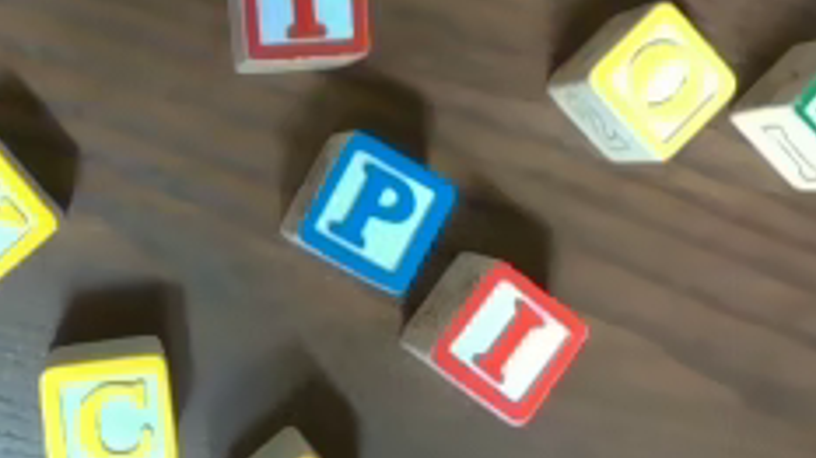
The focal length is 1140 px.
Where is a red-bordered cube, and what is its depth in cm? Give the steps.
Location: (492, 330)
Edges: (436, 290), (560, 383)
Size in the image = √((560 - 436)² + (383 - 290)²) = 155 px
Real size ≈ 3.7 cm
Depth = focal length × real size / size in the image = 1140 × 3.7 / 155 = 27.2 cm
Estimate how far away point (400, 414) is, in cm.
30.3
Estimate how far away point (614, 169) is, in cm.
31.1
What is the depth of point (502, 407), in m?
0.276
